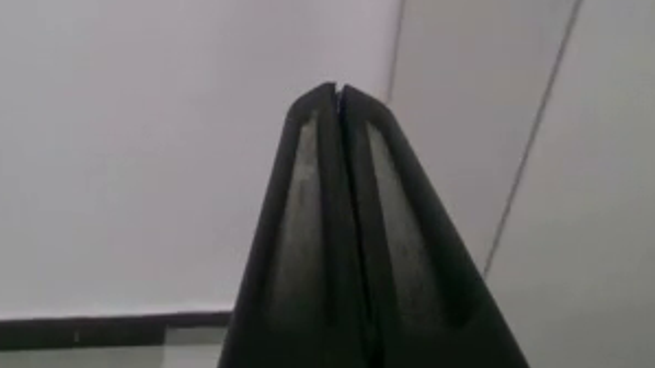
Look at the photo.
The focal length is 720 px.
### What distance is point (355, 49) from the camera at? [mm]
726 mm

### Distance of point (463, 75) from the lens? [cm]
53.3 cm

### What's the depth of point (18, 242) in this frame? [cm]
86.2 cm

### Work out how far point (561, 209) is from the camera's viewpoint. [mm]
481 mm

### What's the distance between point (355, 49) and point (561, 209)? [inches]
12.5 in

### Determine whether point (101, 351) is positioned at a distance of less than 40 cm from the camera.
no

